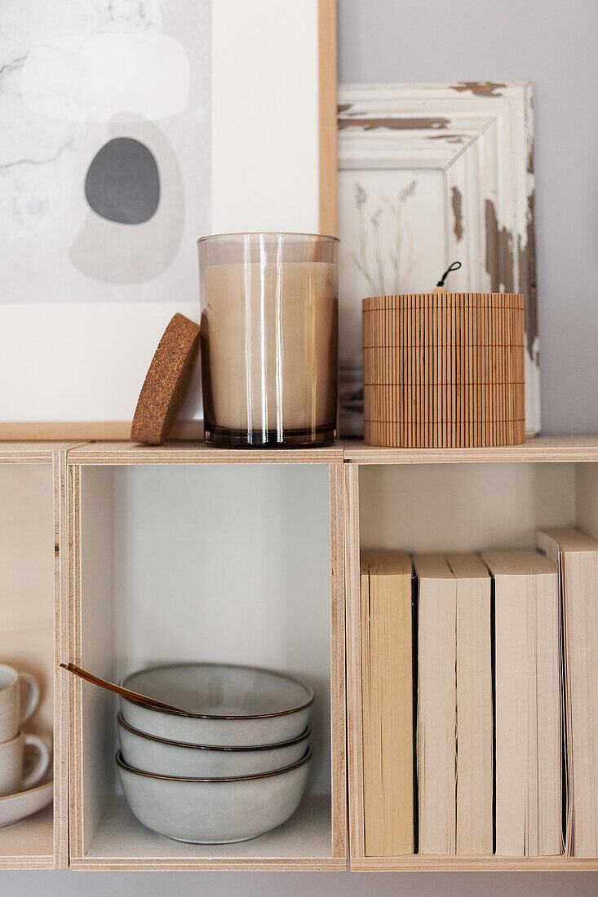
Operator: Taking 130 cm as the threshold, is the wooden spoon beyond it from the camera? Answer in JSON.
Robot: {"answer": false}
Operator: camera to the gray ceramic bowl at x=214, y=803 distance pls
Measure in centimetres. Answer in JSON.
Robot: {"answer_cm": 75.5}
Operator: Camera-to-glass candle jar range in centimetres? Answer in JSON.
Robot: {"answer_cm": 74.8}
Operator: How far does the camera sit from the round cork lid at x=166, y=382 in centimetres? Answer in JSON.
Robot: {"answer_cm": 76.7}
Operator: i need the depth for point x=36, y=268
Measure in centimetres. Answer in JSON.
Robot: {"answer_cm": 85.8}
